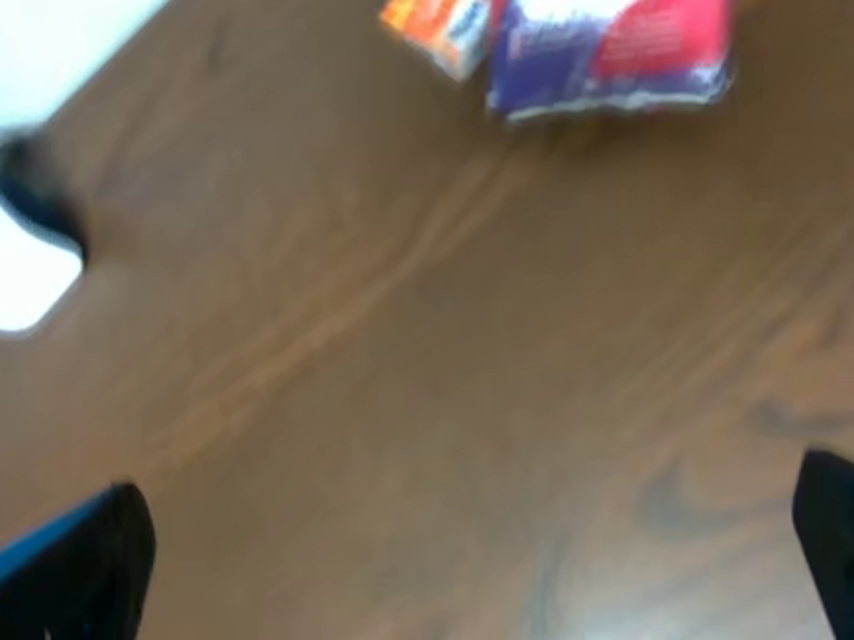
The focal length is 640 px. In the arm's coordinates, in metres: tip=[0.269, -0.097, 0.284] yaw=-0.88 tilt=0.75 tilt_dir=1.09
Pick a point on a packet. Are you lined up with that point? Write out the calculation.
Packet: at (609, 0)
Spot straight below the gripper: (626, 466)
Offset right in the picture ≈ 0.012 m, ignoring height (the point only appears left of the landing spot because of the viewpoint)
Offset up in the picture ≈ 0.230 m
Picture right, in the arm's axes = (cos(yaw), sin(yaw)) = (cos(-0.88), sin(-0.88)) = (0.637, -0.771)
Picture up, in the arm's axes = (-sin(yaw), cos(yaw)) = (0.771, 0.637)
Move = offset right * picture right + offset up * picture up = 0.012 * (0.637, -0.771) + 0.230 * (0.771, 0.637) = (0.185, 0.137) m
Goal = tip + move = (0.269, -0.097) + (0.185, 0.137) = (0.454, 0.040) m
Length of the move = sqrt(0.185^2 + 0.137^2) = 0.230 m
Lined up (within 0.02 m)? 0.230 >= 0.02, so no
